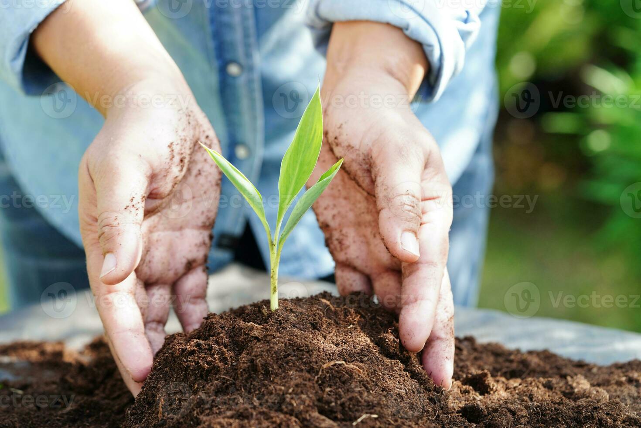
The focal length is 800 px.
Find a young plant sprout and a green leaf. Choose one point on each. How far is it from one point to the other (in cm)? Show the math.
Young plant sprout: at (287, 182), depth ≈ 43.0 cm
Green leaf: at (301, 156), depth ≈ 42.4 cm
Offset across the image ≈ 1.5 cm
Depth offset = 43.0 − 42.4 = 0.6 cm
Total distance = √(offset across the image² + depth offset²) = √(1.5² + 0.6²) = 1.6 cm
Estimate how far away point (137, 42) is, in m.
0.489
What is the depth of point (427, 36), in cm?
49.6
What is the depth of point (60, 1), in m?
0.475
